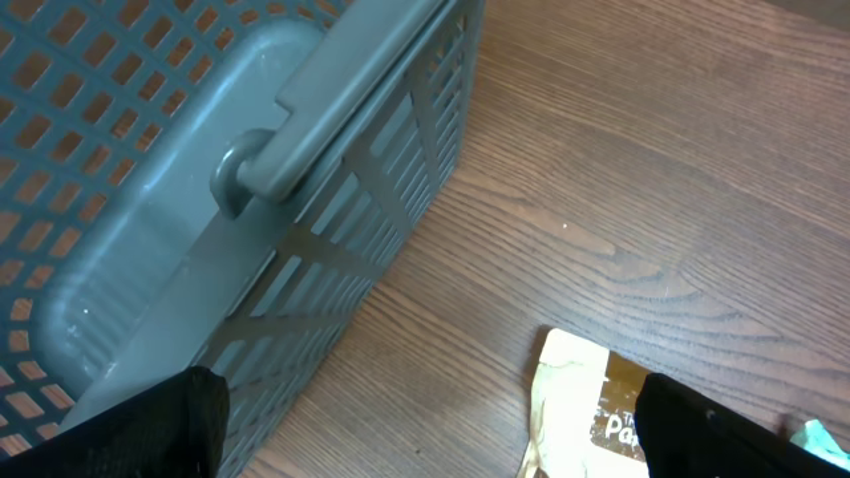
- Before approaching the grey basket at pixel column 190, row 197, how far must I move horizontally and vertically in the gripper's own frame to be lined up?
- 209 millimeters to the left; 62 millimeters down.
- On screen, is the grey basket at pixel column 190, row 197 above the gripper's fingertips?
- Yes.
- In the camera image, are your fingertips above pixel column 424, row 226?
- No.
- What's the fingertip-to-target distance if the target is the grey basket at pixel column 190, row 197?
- 361 millimeters.
